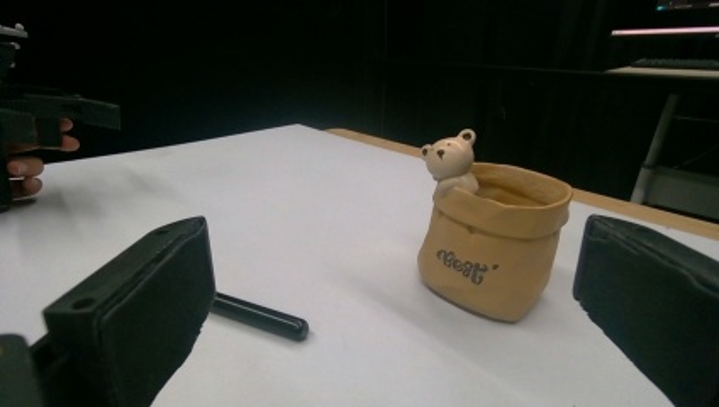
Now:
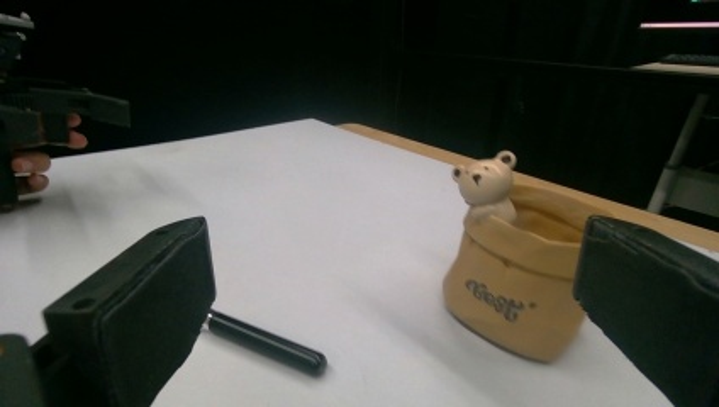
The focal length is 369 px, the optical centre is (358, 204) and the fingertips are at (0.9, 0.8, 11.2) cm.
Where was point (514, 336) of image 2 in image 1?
[481, 299]
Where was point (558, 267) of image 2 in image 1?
[516, 228]
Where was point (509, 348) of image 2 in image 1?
[478, 311]
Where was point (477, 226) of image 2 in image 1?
[443, 198]
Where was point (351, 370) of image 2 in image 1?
[332, 334]
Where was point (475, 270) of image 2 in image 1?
[444, 240]
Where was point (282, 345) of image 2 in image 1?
[266, 313]
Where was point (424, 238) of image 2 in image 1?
[403, 224]
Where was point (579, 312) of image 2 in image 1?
[542, 274]
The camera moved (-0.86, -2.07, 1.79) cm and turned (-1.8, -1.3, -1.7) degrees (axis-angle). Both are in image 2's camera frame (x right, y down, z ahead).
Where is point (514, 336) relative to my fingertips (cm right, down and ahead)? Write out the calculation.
In image 1: (481, 299)
Lens distortion: small
With the camera's turn undone = (481, 299) rotated by (1.8, 1.3, 1.7) degrees = (487, 291)
Parallax in y = 291 - 336 = -45 px
Pixels from centre = 291 - 204 = 87 px
Depth = (focal length * move down - pixels from centre * move ahead) / parallax = (369 * (-2.07) - 87 * 1.79) / (-45) = (-763.83 - 155.73) / (-45) = -919.56 / (-45) = 20.4 cm
Right of the camera = (x - centre x) * depth / focal length = (514 - 358) * 20.4 / 369 = 8.6 cm
Down from the camera = (y - centre y) * depth / focal length = (336 - 204) * 20.4 / 369 = 7.3 cm
Offset = (right, down, depth) - fingertips = (8.6, 7.3, 20.4) - (0.9, 0.8, 11.2) = (7.7, 6.5, 9.2) cm
Between the fingers? no
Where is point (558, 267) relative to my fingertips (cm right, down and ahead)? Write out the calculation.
In image 1: (516, 228)
Lens distortion: small
With the camera's turn undone = (516, 228) rotated by (1.8, 1.3, 1.7) degrees = (525, 221)
Parallax in y = 221 - 267 = -46 px
Pixels from centre = 221 - 204 = 17 px
Depth = (focal length * move down - pixels from centre * move ahead) / parallax = (369 * (-2.07) - 17 * 1.79) / (-46) = (-763.83 - 30.43) / (-46) = -794.26 / (-46) = 17.3 cm
Right of the camera = (x - centre x) * depth / focal length = (558 - 358) * 17.3 / 369 = 9.4 cm
Down from the camera = (y - centre y) * depth / focal length = (267 - 204) * 17.3 / 369 = 3.0 cm
Offset = (right, down, depth) - fingertips = (9.4, 3.0, 17.3) - (0.9, 0.8, 11.2) = (8.5, 2.2, 6.1) cm
Between the fingers? no
